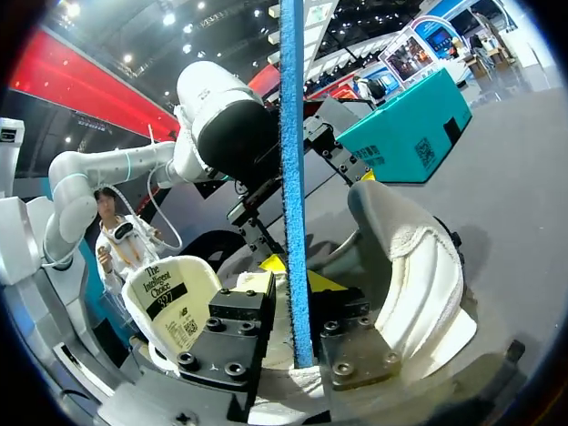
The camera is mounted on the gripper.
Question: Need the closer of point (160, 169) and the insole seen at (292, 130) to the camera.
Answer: the insole seen at (292, 130)

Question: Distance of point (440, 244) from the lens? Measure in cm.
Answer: ~7.3 cm

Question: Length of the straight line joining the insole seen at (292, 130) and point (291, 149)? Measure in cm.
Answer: ~0.7 cm

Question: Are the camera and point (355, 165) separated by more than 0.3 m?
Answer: nope

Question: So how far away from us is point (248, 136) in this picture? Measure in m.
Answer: ~0.148 m

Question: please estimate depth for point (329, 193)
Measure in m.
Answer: ~0.667 m

